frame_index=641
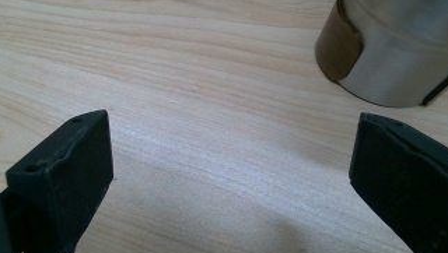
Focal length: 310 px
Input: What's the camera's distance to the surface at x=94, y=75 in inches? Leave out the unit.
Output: 5.9
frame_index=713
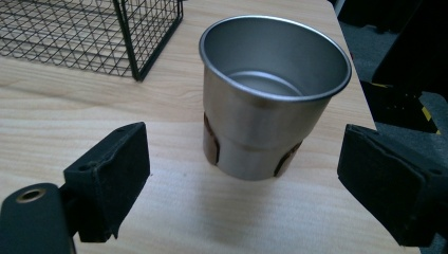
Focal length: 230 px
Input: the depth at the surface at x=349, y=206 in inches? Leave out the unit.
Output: 6.1
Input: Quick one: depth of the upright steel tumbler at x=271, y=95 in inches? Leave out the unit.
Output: 3.7
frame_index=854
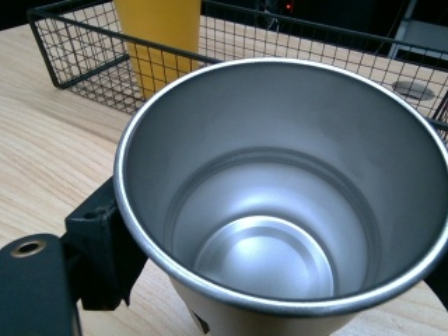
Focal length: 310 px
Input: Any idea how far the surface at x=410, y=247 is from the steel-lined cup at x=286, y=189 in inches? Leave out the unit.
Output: 2.2
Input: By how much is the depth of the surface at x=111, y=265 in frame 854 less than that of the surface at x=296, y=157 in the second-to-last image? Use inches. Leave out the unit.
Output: 4.3
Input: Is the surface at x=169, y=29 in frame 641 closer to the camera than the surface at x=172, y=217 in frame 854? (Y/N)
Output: N
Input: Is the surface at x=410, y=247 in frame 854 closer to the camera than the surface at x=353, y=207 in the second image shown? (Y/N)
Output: Y
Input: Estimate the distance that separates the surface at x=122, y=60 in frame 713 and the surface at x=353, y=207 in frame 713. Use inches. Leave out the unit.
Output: 9.6
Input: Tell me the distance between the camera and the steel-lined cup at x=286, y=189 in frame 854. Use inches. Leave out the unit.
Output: 4.7
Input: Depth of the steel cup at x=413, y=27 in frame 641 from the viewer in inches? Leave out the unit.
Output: 4.7
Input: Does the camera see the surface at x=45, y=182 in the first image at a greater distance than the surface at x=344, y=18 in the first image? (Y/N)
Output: N
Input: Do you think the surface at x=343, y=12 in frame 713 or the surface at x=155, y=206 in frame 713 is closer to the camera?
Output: surface at x=155, y=206 in frame 713
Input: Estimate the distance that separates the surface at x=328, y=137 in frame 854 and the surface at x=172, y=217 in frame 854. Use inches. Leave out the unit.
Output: 2.2
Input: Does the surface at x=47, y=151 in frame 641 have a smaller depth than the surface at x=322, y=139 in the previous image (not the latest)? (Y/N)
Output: Y
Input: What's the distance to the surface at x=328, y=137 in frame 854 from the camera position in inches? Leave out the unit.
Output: 3.9
